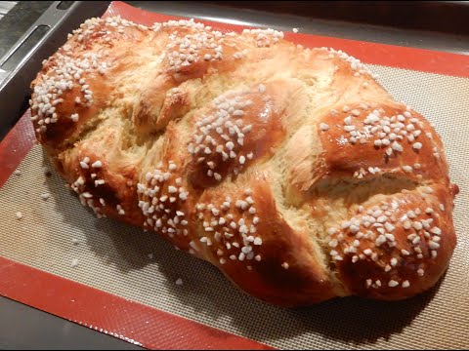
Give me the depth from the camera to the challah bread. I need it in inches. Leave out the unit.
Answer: 23.3
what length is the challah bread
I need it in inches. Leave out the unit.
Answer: 13.4
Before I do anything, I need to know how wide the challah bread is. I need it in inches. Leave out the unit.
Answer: 6.9
